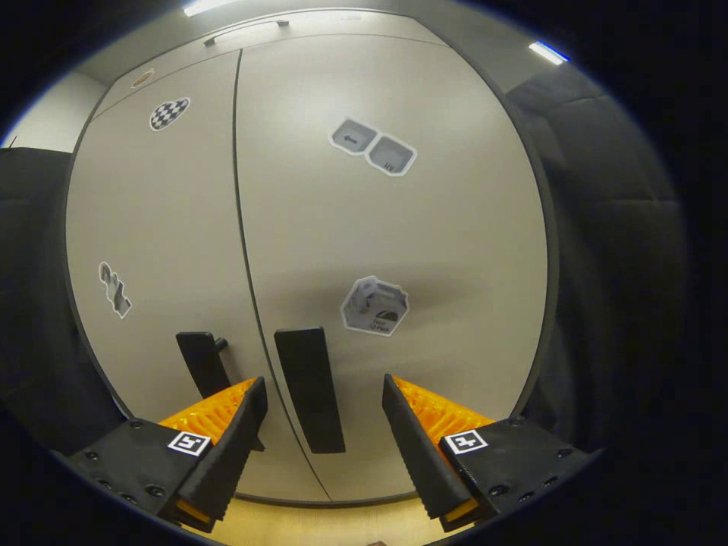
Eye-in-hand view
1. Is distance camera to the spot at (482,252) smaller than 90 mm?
No
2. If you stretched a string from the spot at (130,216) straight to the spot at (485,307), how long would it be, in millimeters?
Around 325 mm
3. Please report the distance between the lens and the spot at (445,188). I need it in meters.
Around 0.170 m
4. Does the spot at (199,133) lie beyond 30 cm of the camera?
No
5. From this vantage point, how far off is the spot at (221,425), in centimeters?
Around 7.4 cm
